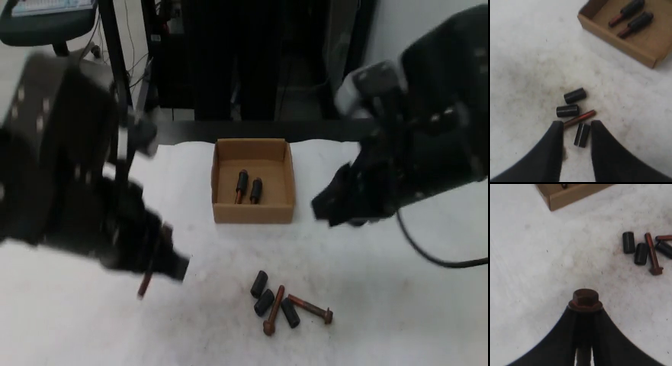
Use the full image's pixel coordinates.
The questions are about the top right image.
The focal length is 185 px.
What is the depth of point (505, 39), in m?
0.380
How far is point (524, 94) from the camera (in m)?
0.329
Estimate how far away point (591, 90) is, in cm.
30.6
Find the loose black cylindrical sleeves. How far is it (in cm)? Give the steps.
Position in the image: (567, 110)
Endpoints: (556, 111), (579, 110)
Size in the image = √((579 - 556)² + (111 - 110)²) = 23 px
Actual size ≈ 3.7 cm
Distance = focal length × actual size / size in the image = 185 × 3.7 / 23 = 29.8 cm
